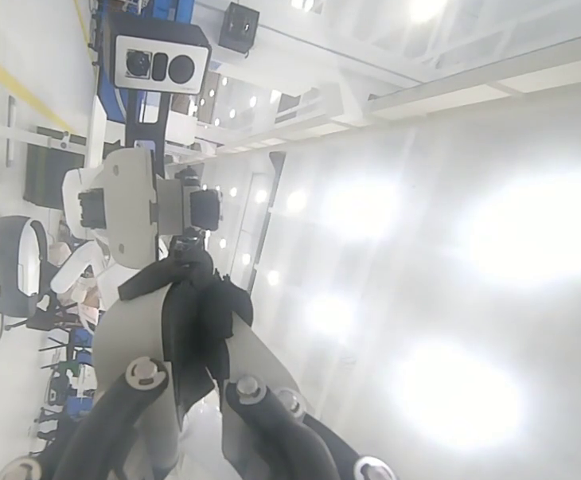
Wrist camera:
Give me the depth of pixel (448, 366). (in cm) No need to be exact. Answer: Roughly 430 cm
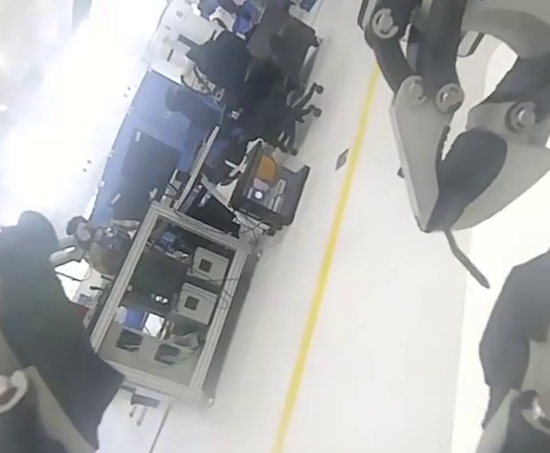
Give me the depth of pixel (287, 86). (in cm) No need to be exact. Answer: Roughly 396 cm
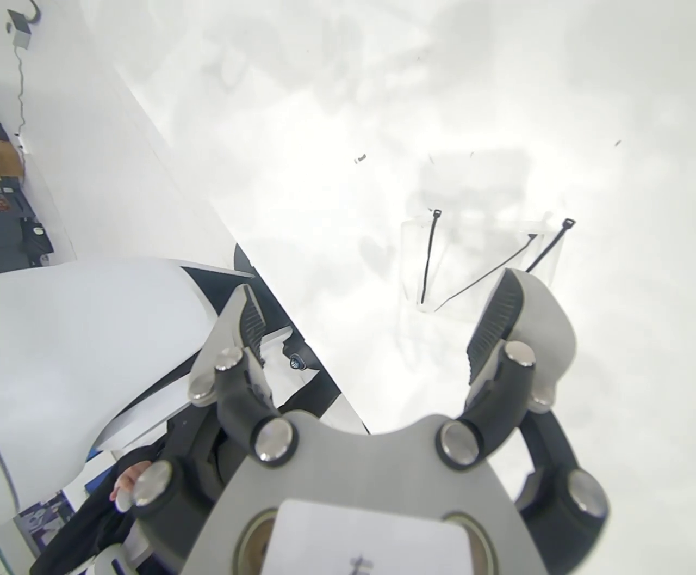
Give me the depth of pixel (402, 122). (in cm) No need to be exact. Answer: Roughly 19 cm
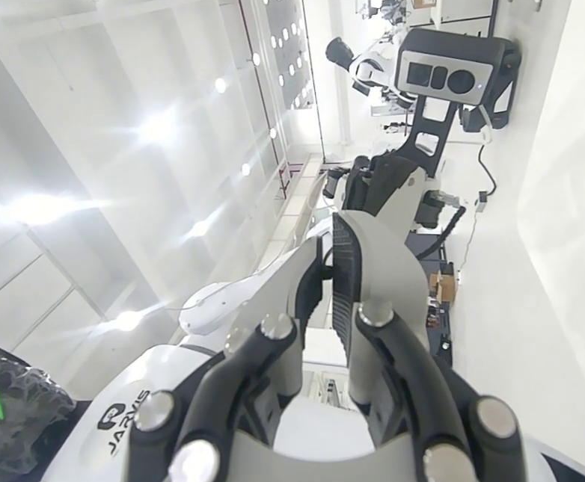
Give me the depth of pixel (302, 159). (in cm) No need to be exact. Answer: Roughly 772 cm
